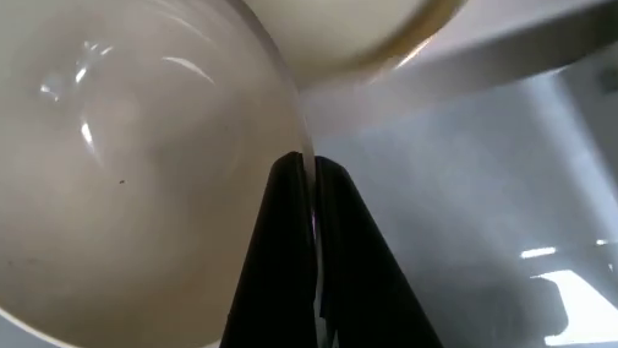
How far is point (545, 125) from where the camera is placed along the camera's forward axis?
1.934ft

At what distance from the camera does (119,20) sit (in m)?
0.16

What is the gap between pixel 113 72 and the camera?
175 mm

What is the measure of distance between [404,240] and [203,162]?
0.52 meters

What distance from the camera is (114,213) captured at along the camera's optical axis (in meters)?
0.18

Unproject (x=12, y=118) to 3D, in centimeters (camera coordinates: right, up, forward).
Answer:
(-12.9, 2.4, 16.5)

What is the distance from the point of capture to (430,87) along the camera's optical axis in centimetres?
48.8

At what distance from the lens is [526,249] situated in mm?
606

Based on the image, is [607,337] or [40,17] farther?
[607,337]

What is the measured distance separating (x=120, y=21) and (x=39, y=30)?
33 millimetres

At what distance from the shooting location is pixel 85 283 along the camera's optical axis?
16.1cm

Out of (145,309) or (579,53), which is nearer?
(145,309)

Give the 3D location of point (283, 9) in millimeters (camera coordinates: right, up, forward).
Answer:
(-16, 102, 250)

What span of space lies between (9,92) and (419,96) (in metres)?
0.42

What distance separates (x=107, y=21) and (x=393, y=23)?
15.3 cm

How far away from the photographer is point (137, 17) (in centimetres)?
16.1

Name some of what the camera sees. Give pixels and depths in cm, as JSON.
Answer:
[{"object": "shallow cream dish", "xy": [354, 9], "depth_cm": 24.1}, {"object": "bowl", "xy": [97, 155], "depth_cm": 18.3}]

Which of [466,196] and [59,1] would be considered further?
[466,196]
